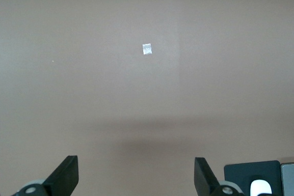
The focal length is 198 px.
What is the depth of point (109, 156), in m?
0.589
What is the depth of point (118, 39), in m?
0.571
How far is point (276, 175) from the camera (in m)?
0.572
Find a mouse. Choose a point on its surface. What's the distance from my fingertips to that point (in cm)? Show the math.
Where the fingertips would meet: at (136, 161), depth ≈ 16.4 cm
Mouse: at (258, 189), depth ≈ 56.5 cm
Ahead = object depth - fingertip depth = 56.5 - 16.4 = 40.1 cm
Right of the fingertips ≈ 32.6 cm
Down from the fingertips ≈ 23.4 cm
Distance = √(ahead² + right² + down²) = √(40.1² + 32.6² + 23.4²) = 56.7 cm
